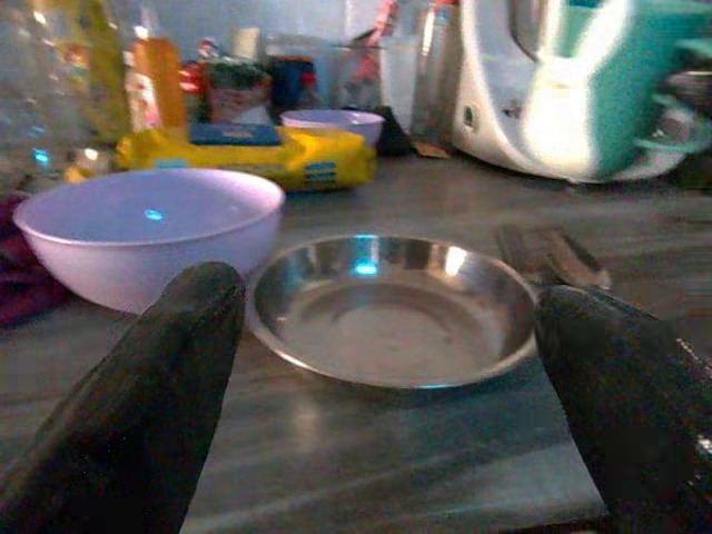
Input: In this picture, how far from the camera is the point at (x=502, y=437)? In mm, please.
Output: 180
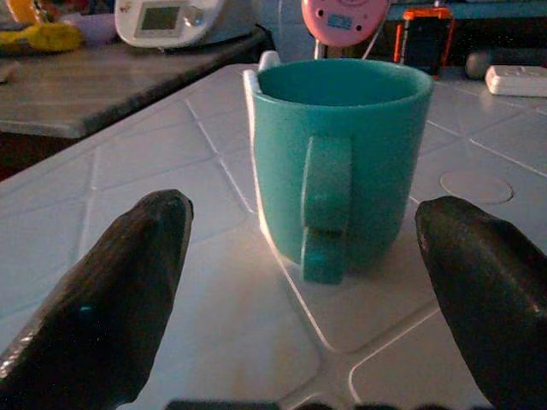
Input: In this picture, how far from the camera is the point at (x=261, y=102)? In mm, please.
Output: 137
